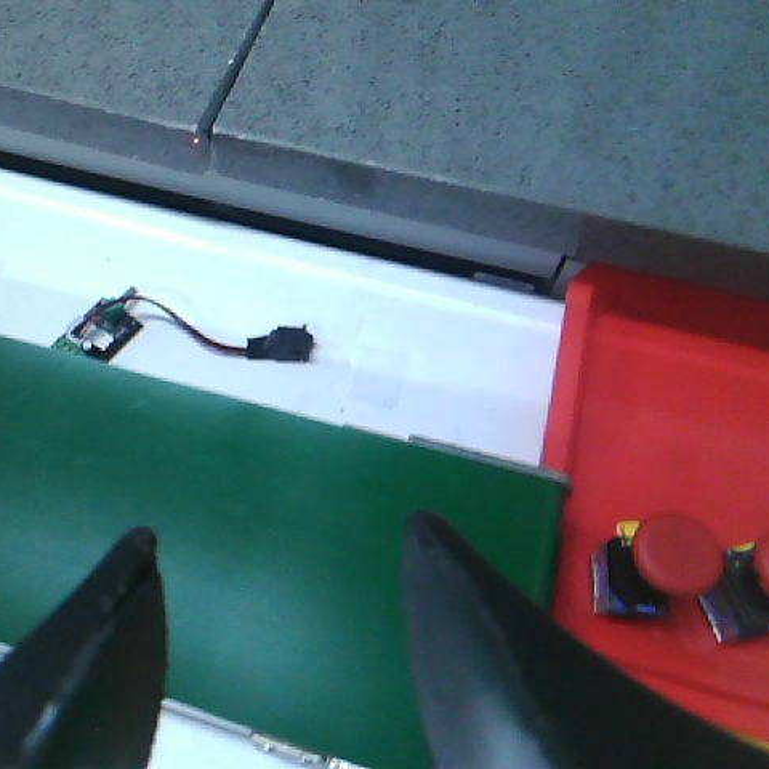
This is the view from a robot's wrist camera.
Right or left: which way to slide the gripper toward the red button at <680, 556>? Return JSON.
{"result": "right"}
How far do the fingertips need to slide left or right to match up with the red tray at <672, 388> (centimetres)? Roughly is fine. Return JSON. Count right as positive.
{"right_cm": 23}
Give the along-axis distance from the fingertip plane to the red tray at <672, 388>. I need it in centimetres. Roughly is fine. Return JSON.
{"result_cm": 34}
